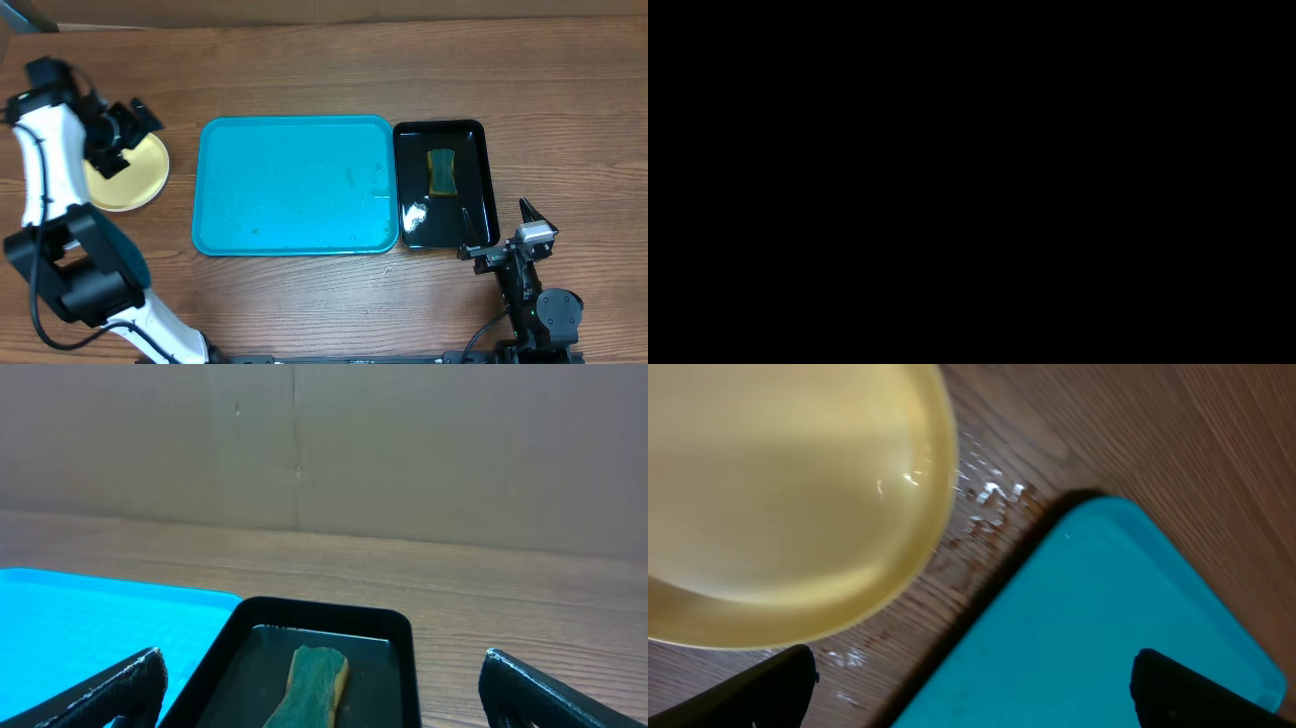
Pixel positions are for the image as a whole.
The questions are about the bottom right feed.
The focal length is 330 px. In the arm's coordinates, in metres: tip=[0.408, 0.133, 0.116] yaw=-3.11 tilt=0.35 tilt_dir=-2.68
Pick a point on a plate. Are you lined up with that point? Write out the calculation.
Plate: at (781, 497)
Going straight down, the gripper lands at: (916, 553)
Offset right in the picture ≈ -0.068 m
Offset up in the picture ≈ 0.033 m
Picture right, in the arm's axes = (cos(yaw), sin(yaw)) = (cos(-3.11), sin(-3.11)) = (-1.000, -0.032)
Picture up, in the arm's axes = (-sin(yaw), cos(yaw)) = (0.032, -1.000)
Move = offset right × picture right + offset up × picture up = -0.068 × (-1.000, -0.032) + 0.033 × (0.032, -1.000) = (0.069, -0.031) m
Goal = tip + move = (0.408, 0.133) + (0.069, -0.031) = (0.477, 0.102) m
Length of the move = √(0.069² + (-0.031)²) = 0.076 m
Lined up (within 0.02 m)? 0.076 ≥ 0.02, so no
